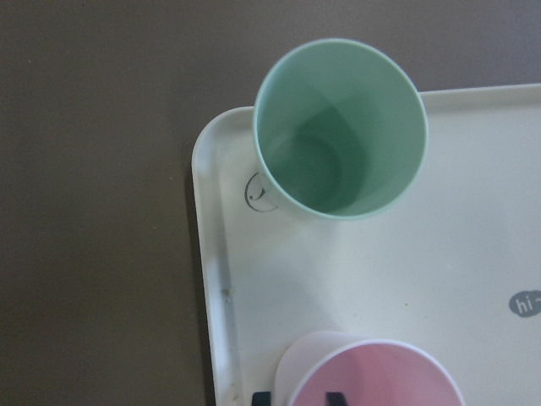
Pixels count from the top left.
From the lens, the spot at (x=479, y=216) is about two hundred fifty-seven millimetres away.
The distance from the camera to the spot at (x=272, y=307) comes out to two hundred thirty-four millimetres.
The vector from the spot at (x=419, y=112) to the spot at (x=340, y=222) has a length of ninety millimetres.
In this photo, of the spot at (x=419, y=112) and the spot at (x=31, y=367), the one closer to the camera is the spot at (x=419, y=112).
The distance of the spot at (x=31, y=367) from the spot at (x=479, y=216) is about two hundred eighty-four millimetres.
